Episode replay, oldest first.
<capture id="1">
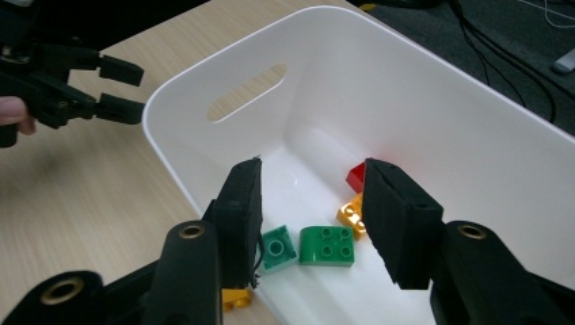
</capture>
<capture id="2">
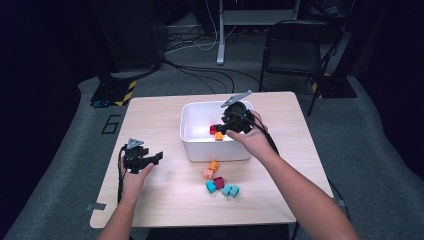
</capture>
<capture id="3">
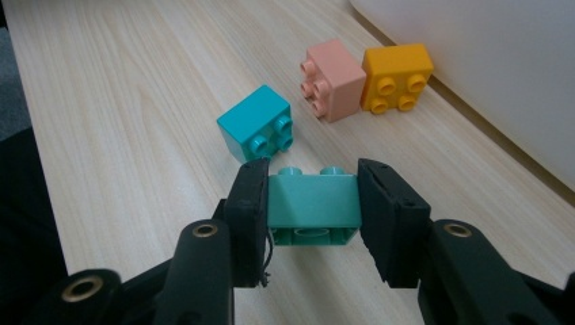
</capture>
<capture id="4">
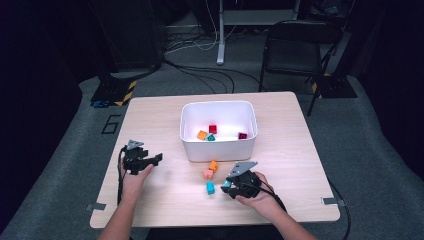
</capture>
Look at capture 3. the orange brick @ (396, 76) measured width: 1.3 inches
